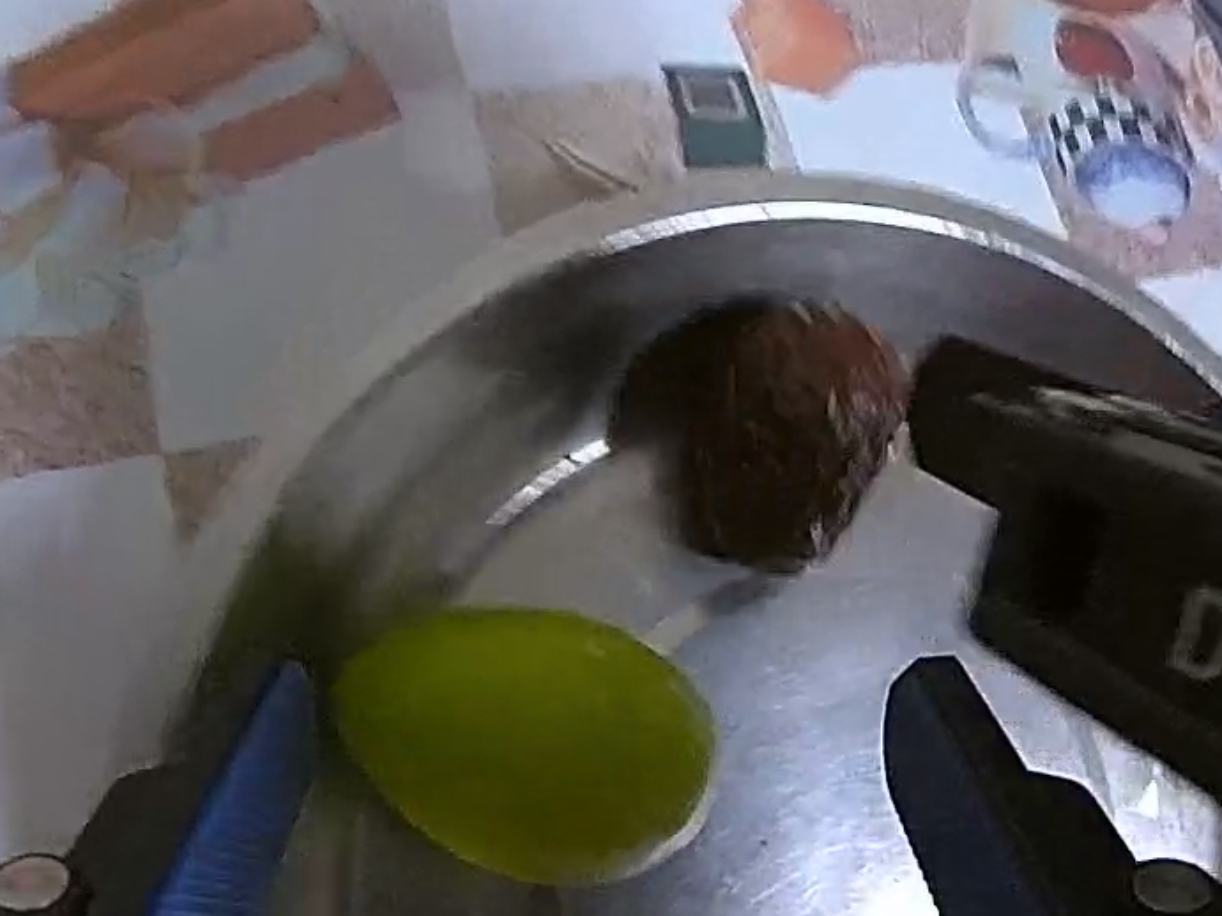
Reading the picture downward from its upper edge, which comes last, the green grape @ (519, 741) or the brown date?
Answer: the green grape
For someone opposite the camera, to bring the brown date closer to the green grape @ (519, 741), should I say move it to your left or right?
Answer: right
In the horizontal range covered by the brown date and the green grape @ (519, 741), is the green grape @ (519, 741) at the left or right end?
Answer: left
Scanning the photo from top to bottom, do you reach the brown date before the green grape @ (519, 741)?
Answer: yes
